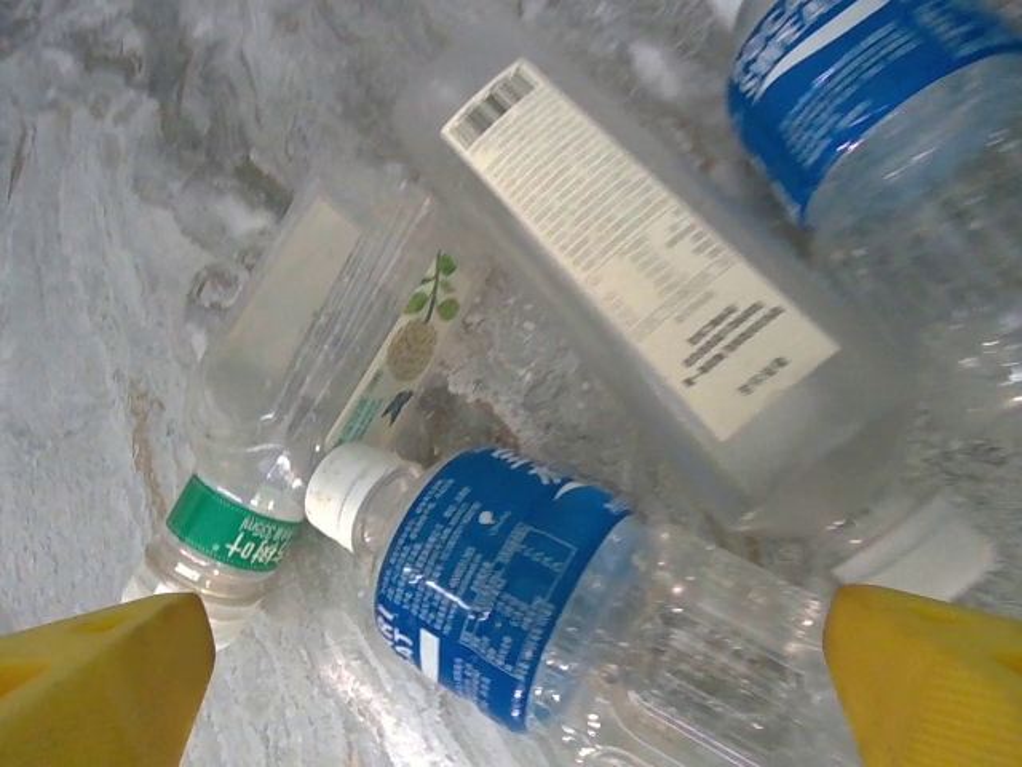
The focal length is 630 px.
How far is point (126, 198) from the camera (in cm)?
32.3
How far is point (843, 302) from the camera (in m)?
0.147
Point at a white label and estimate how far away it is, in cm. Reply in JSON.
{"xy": [714, 328], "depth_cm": 14.5}
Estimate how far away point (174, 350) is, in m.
0.281
